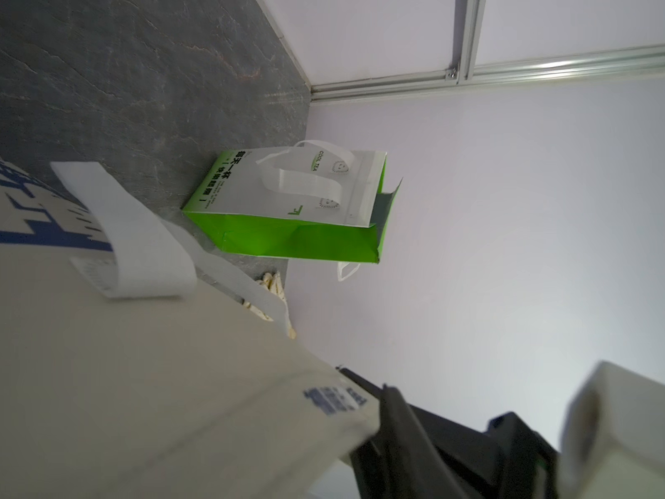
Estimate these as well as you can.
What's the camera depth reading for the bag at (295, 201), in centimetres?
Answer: 34.0 cm
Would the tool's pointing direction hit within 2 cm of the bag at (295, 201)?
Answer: No
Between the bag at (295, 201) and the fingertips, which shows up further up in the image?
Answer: The bag at (295, 201)
